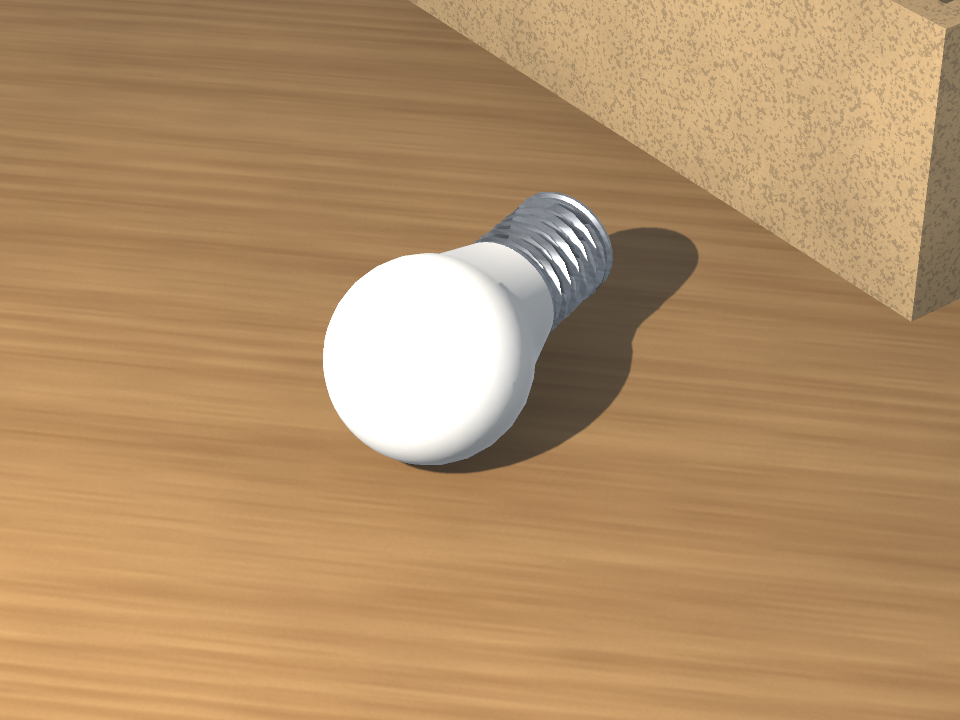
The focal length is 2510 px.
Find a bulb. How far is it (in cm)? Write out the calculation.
Position in the image: (460, 332)
Edges: (381, 264), (535, 363)
Size in pixels = √((535 - 381)² + (363 - 264)²) = 183 px
True size ≈ 3.8 cm
Depth = focal length × true size / size in pixels = 2510 × 3.8 / 183 = 52.1 cm
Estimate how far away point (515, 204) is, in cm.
61.3
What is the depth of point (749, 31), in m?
0.581
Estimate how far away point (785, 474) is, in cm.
52.6
